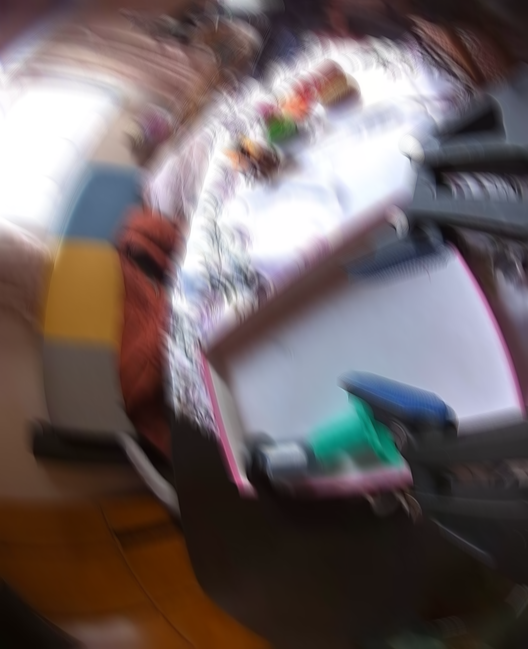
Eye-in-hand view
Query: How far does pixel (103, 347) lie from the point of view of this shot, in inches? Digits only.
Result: 29.5
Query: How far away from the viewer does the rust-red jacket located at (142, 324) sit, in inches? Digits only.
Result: 25.6
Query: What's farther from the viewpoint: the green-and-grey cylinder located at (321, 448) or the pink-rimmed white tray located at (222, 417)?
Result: pink-rimmed white tray
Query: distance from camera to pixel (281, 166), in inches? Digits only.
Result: 11.7
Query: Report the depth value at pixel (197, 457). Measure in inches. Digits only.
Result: 14.5
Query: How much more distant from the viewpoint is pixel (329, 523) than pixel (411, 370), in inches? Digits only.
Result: 1.2
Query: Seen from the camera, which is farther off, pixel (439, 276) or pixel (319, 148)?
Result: pixel (319, 148)
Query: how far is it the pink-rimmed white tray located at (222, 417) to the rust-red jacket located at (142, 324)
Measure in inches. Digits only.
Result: 20.1
